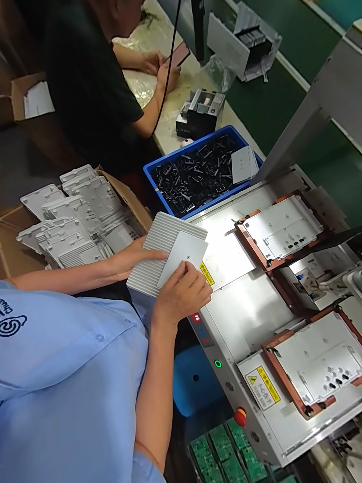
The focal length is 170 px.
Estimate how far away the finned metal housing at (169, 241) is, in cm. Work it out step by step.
Edges: (186, 222), (153, 297)
True size ~ 18.6 cm
Size in pixels = sqrt((186 - 153)**2 + (297 - 222)**2) = 82 px
Depth = focal length * true size / size in pixels = 170 * 18.6 / 82 = 38.6 cm
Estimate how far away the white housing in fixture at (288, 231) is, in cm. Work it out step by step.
Edges: (256, 246), (312, 212)
True size ~ 18.2 cm
Size in pixels = sqrt((312 - 256)**2 + (246 - 212)**2) = 66 px
Depth = focal length * true size / size in pixels = 170 * 18.2 / 66 = 46.9 cm
